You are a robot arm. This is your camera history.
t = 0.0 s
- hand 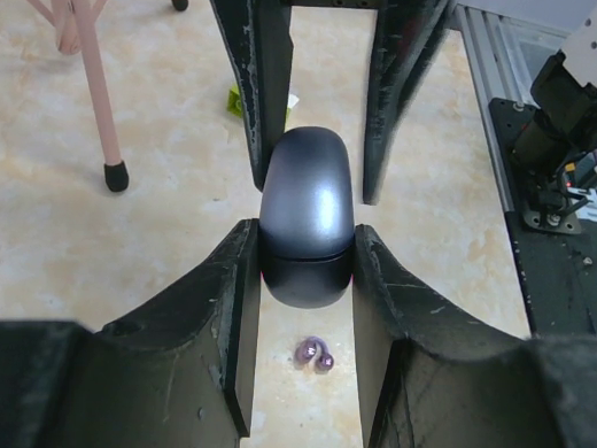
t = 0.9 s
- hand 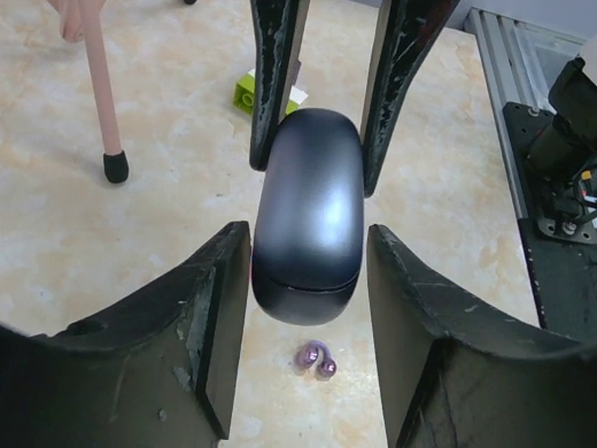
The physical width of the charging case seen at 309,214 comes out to 1.0 inches.
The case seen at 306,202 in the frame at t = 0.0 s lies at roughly 5.2 inches from the camera.
